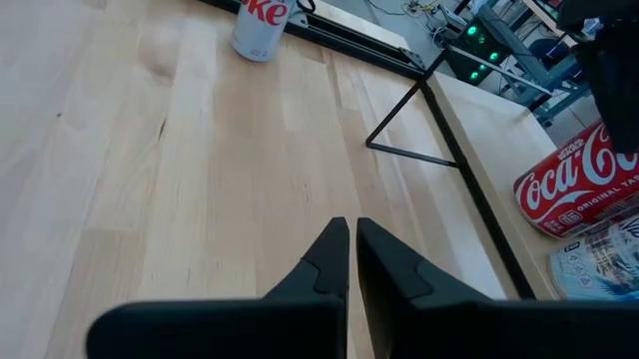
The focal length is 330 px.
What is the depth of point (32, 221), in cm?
24.6
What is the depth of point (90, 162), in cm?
29.2
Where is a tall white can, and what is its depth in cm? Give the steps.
Location: (261, 44)
Edges: (237, 19), (281, 32)
Apparent size = sqrt((281 - 237)**2 + (32 - 19)**2) = 46 px
Physical size ~ 6.3 cm
Depth = focal length * physical size / apparent size = 330 * 6.3 / 46 = 45.2 cm
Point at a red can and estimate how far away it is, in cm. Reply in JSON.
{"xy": [575, 190], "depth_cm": 24.7}
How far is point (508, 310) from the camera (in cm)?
3.5
